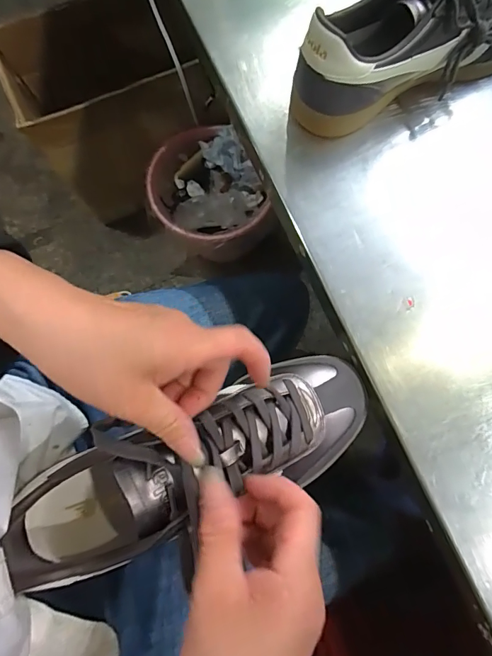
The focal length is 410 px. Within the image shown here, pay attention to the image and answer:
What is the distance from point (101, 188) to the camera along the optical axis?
0.93 m

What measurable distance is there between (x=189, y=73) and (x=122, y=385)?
72.7cm

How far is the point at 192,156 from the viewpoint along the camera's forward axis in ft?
2.94

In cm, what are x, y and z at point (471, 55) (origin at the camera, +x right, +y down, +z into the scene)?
(21.0, -25.3, 33.7)

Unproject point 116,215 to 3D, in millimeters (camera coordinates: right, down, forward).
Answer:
(-339, -306, 1101)

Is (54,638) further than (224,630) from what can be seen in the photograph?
Yes

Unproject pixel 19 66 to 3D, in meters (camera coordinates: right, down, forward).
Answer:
(-0.484, -0.566, 0.871)

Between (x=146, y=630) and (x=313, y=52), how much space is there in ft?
1.58

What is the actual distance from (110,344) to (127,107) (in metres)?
0.69

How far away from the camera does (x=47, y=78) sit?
89.7 cm

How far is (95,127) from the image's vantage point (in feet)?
2.48

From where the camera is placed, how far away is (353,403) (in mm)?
335

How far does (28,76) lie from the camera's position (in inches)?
35.29

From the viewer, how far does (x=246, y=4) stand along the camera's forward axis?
0.41 m

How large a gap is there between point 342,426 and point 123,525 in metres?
0.18

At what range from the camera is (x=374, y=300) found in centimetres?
34.5

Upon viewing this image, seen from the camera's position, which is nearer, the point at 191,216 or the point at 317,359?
the point at 317,359

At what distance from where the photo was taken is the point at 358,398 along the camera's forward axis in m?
0.34

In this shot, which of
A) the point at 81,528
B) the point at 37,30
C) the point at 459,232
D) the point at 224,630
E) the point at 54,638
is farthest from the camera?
the point at 37,30

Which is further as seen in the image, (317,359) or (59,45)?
(59,45)

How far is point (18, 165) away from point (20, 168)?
1.1cm

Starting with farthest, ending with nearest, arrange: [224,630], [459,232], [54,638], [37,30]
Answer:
[37,30], [459,232], [54,638], [224,630]

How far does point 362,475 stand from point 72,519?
70.6cm
